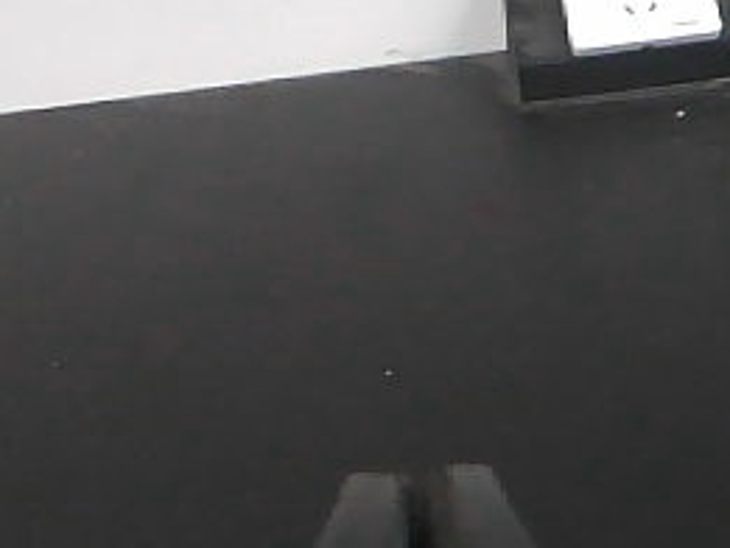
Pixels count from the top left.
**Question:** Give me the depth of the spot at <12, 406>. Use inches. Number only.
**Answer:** 22.8

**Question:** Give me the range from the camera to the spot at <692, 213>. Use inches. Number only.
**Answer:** 25.2

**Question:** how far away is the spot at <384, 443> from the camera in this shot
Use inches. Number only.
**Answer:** 20.5

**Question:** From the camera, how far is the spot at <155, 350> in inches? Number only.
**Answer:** 23.7

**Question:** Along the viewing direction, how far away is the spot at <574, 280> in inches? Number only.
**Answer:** 23.8

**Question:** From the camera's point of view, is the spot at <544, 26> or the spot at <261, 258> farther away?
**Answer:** spot at <544, 26>

